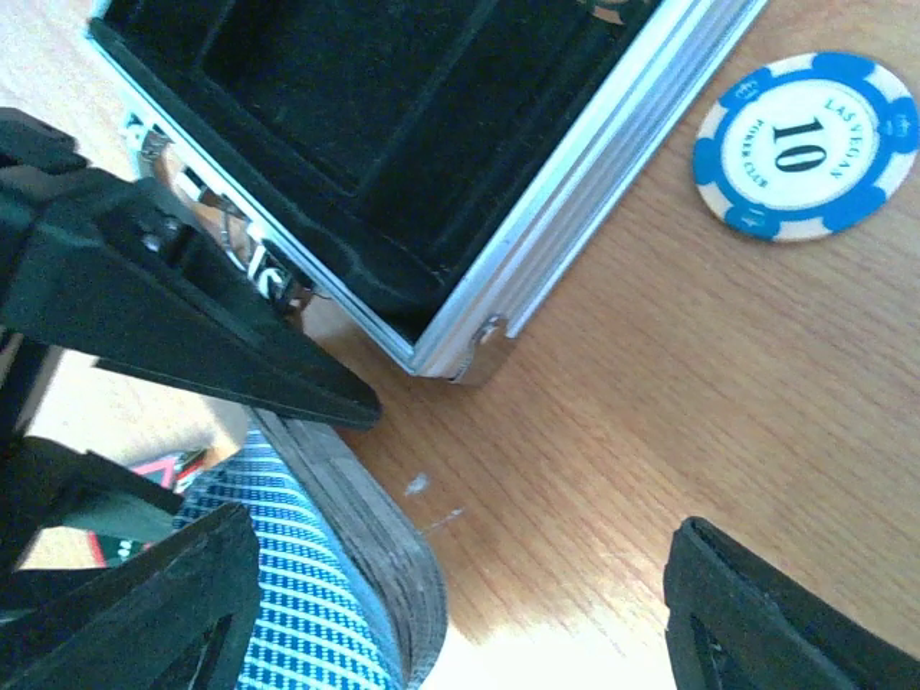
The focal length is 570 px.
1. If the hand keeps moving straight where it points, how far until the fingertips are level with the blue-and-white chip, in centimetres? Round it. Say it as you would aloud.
five centimetres
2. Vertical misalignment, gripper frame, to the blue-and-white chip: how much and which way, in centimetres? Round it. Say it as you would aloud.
six centimetres up
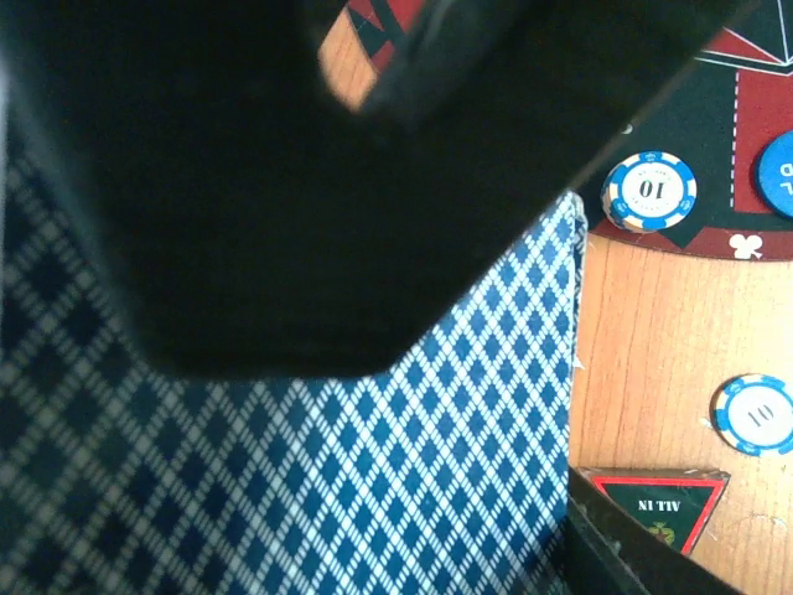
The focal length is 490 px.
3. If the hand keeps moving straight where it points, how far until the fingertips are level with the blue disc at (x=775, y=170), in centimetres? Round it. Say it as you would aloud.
eighteen centimetres
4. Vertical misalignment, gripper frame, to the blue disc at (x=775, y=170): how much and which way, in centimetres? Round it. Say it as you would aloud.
three centimetres up
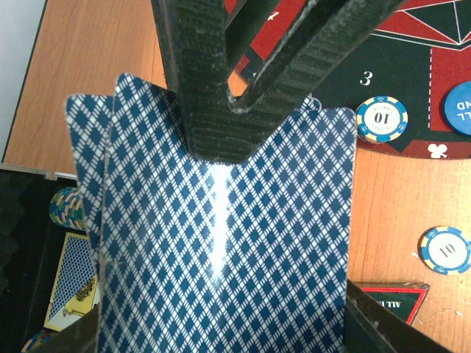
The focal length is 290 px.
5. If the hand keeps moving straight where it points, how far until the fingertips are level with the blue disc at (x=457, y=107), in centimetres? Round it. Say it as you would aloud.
eighteen centimetres
